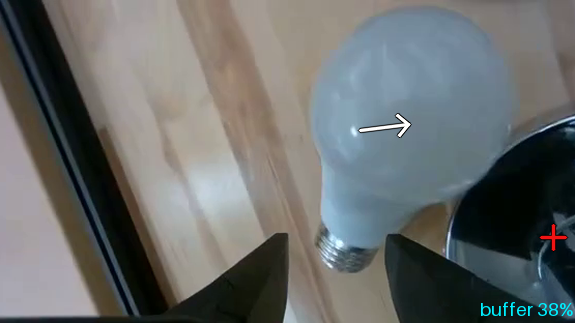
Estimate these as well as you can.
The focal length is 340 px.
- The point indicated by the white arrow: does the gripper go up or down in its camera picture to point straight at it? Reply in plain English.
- For pointing at the point indicated by the white arrow, the required shift in the wrist image is up.
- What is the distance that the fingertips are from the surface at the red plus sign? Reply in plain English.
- From the end effector fingertips to the surface at the red plus sign it is 72 millimeters.
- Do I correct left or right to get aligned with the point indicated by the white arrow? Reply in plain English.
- The lateral correction needed for the point indicated by the white arrow is to the right.
